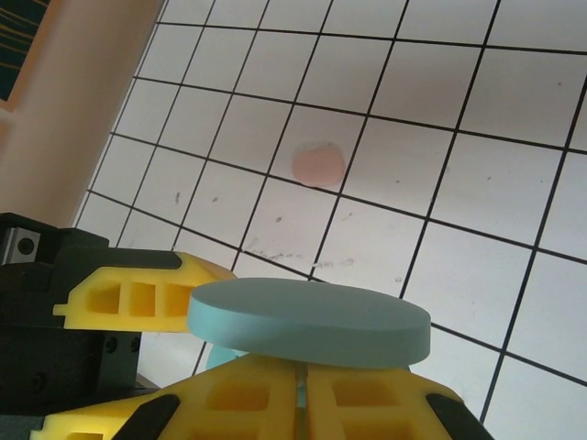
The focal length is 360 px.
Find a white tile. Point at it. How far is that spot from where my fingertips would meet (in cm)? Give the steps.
Where the fingertips would meet: at (301, 357), depth ≈ 9.3 cm
White tile: at (426, 78), depth ≈ 40.6 cm
Ahead = object depth - fingertip depth = 40.6 - 9.3 = 31.3 cm
Right of the fingertips ≈ 14.9 cm
Down from the fingertips ≈ -19.9 cm
Straight-line distance = sqrt(ahead^2 + right^2 + down^2) = sqrt(31.3^2 + 14.9^2 + (-19.9)^2) = 40.0 cm
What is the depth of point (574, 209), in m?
0.33
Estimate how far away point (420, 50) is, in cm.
41.6
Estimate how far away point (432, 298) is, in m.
0.36
